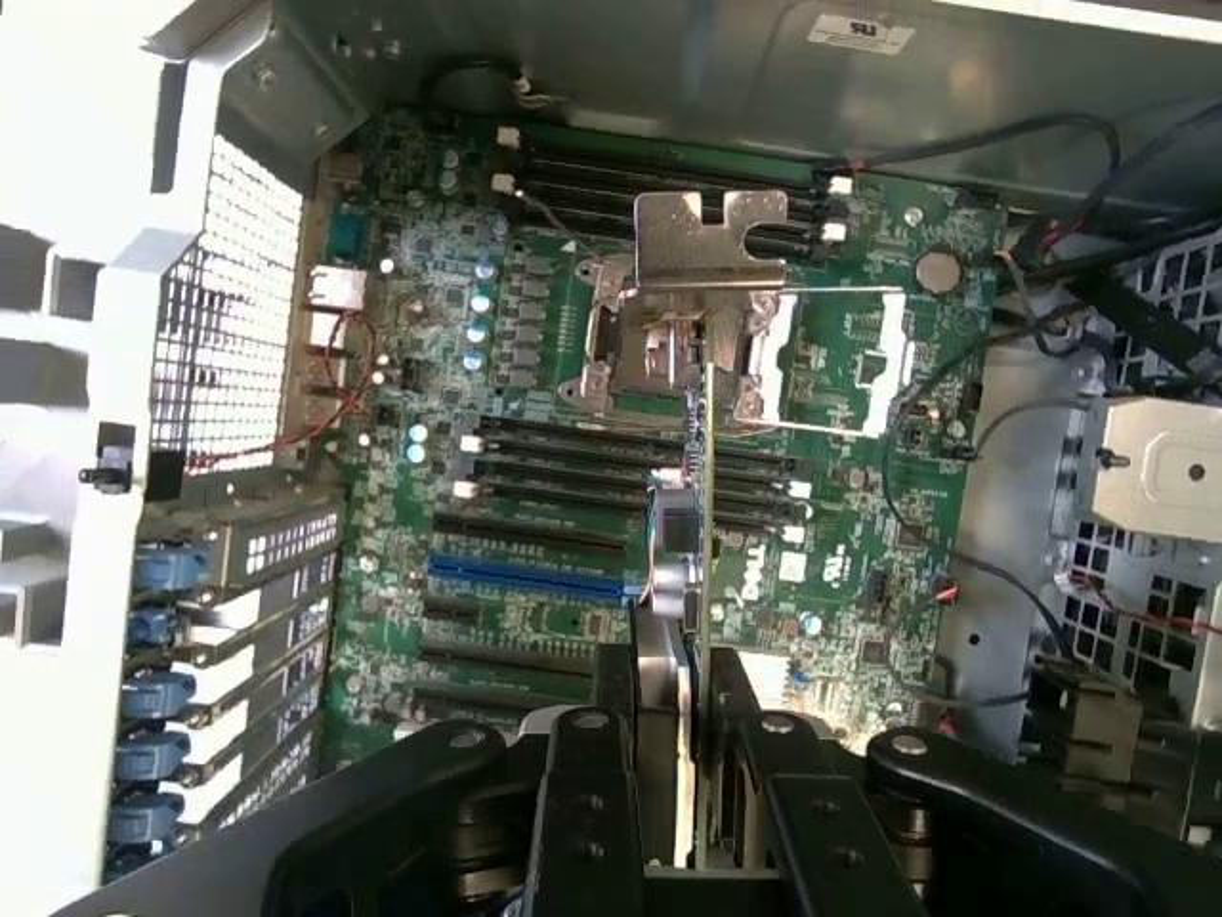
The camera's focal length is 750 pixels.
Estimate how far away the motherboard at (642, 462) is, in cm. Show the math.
Actual size ~ 29.1 cm
Endpoints: (335, 435), (961, 492)
Size in the image = sqrt((961 - 335)**2 + (492 - 435)**2) = 629 px
Depth = focal length * actual size / size in the image = 750 * 29.1 / 629 = 34.7 cm
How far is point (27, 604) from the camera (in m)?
0.33
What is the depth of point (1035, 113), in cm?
26.5
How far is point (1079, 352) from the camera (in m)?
0.35
